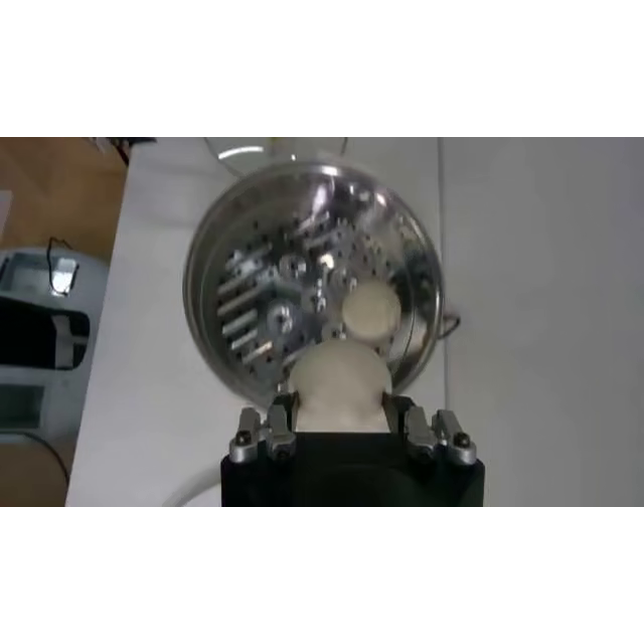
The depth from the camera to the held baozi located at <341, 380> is 23 centimeters.
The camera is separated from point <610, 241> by 75 centimeters.
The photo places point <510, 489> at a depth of 59 centimeters.
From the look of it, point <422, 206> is 67 centimeters from the camera.
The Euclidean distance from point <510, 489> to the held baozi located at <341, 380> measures 55 centimeters.
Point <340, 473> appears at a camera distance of 13 centimeters.
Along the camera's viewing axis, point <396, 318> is 42 centimeters out.
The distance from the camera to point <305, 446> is 15 centimeters.
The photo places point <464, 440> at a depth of 15 centimeters.
